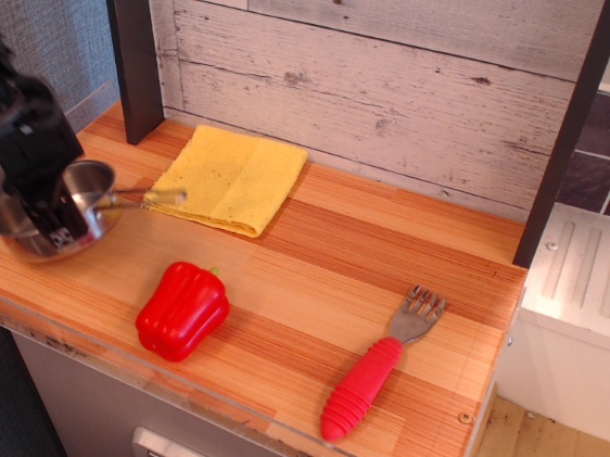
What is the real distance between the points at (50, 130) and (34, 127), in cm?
1.0
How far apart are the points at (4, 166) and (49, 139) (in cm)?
3.0
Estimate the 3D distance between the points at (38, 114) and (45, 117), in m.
0.004
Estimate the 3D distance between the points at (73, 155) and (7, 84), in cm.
5.5
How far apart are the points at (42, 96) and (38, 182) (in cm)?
5.2
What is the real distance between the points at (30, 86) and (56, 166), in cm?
4.9
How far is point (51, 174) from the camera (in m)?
0.40
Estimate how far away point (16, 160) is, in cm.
39.2
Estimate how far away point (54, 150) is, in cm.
40.0
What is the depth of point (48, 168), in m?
0.41
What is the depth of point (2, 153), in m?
0.39
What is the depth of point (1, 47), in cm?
37.4
